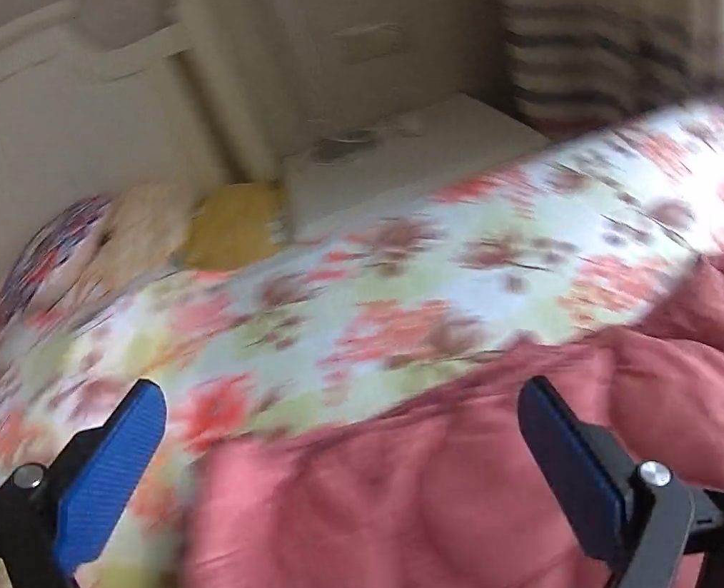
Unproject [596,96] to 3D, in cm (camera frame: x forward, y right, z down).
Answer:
(75.0, 49.2, -39.6)

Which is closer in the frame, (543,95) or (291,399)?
(291,399)

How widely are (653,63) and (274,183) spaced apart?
0.875 m

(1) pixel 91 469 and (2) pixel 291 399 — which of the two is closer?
(1) pixel 91 469

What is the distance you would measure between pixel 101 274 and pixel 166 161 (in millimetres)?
379

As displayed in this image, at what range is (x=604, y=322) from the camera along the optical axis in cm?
27.8

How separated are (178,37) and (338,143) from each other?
46.9 cm

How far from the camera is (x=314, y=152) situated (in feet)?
3.389

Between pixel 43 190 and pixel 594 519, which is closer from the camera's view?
pixel 594 519

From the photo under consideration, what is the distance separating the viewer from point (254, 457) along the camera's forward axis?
230 mm

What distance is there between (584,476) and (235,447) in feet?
0.673

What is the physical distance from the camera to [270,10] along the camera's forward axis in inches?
33.46

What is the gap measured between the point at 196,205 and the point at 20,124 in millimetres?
539

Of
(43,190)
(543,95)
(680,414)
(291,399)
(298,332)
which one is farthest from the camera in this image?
(43,190)

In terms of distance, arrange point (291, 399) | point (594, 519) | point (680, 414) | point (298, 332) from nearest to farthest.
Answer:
point (594, 519) → point (680, 414) → point (291, 399) → point (298, 332)

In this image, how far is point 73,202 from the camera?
0.954m

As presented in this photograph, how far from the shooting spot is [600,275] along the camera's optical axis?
310 millimetres

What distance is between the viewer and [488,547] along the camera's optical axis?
0.154 m

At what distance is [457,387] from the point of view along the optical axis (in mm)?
252

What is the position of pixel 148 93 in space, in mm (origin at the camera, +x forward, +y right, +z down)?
(865, -498, -465)

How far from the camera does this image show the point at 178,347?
0.386 meters

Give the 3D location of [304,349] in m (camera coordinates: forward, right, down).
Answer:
(0.350, -0.046, 0.045)

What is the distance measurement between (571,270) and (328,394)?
0.694 ft
